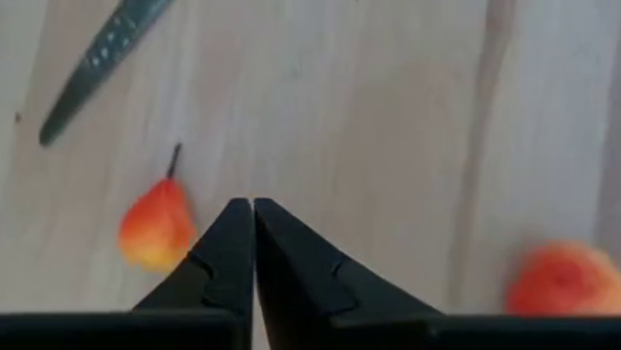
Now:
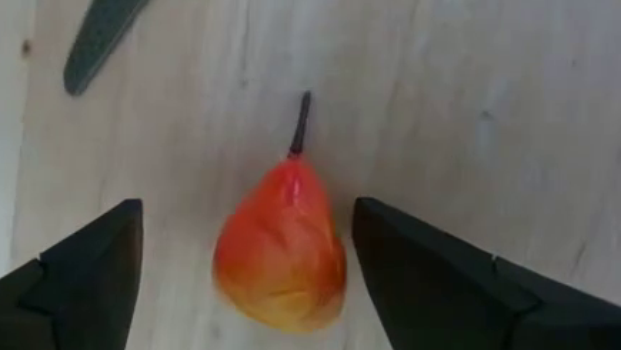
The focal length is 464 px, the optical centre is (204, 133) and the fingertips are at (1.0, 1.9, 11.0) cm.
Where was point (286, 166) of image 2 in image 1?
[163, 181]
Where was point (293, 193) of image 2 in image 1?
[164, 195]
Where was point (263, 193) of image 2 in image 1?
[149, 196]
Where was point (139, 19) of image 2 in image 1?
[88, 103]
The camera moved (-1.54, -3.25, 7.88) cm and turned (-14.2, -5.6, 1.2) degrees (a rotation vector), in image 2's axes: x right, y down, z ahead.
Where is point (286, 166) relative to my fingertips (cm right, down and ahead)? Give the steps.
Same point in image 1: (163, 181)
Lens distortion: small
Corrected for the turn = (163, 181) rotated by (14.2, 5.6, -1.2) degrees = (208, 66)
Parallax in y = 66 − 166 = -100 px
Pixels from centre = 66 − 133 = -67 px
Depth = (focal length × move down − pixels from centre × move ahead) / parallax = (464 × (-3.25) − (-67) × 7.88) / (-100) = (-1508 − (-527.96)) / (-100) = -980.04 / (-100) = 9.8 cm
Right of the camera = (x − centre x) × depth / focal length = (286 − 204) × 9.8 / 464 = 1.7 cm
Down from the camera = (y − centre y) × depth / focal length = (166 − 133) × 9.8 / 464 = 0.7 cm
Offset = (right, down, depth) − fingertips = (1.7, 0.7, 9.8) − (1.0, 1.9, 11.0) = (0.7, -1.2, -1.2) cm
Between the fingers? maybe
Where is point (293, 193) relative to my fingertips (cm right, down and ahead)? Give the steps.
Same point in image 1: (164, 195)
Lens distortion: small
Corrected for the turn = (164, 195) rotated by (14.2, 5.6, -1.2) degrees = (210, 80)
Parallax in y = 80 − 193 = -113 px
Pixels from centre = 80 − 133 = -53 px
Depth = (focal length × move down − pixels from centre × move ahead) / parallax = (464 × (-3.25) − (-53) × 7.88) / (-113) = (-1508 − (-417.64)) / (-113) = -1090.36 / (-113) = 9.6 cm
Right of the camera = (x − centre x) × depth / focal length = (293 − 204) × 9.6 / 464 = 1.8 cm
Down from the camera = (y − centre y) × depth / focal length = (193 − 133) × 9.6 / 464 = 1.2 cm
Offset = (right, down, depth) − fingertips = (1.8, 1.2, 9.6) − (1.0, 1.9, 11.0) = (0.8, -0.7, -1.4) cm
Between the fingers? maybe
